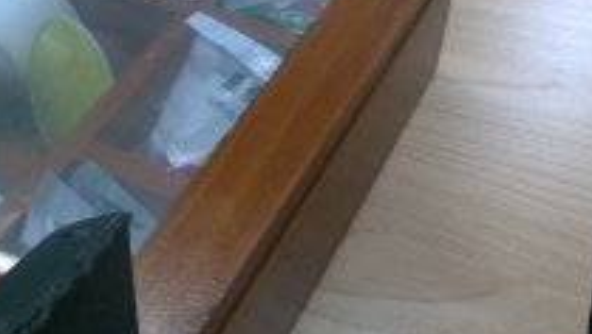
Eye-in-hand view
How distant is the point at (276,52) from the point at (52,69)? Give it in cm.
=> about 7 centimeters
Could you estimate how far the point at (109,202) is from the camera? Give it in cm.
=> about 16 centimeters
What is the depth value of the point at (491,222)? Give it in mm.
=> about 210 millimeters
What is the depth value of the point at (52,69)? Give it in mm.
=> about 190 millimeters
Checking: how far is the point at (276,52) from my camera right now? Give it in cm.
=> about 19 centimeters
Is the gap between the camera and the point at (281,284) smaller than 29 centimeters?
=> yes
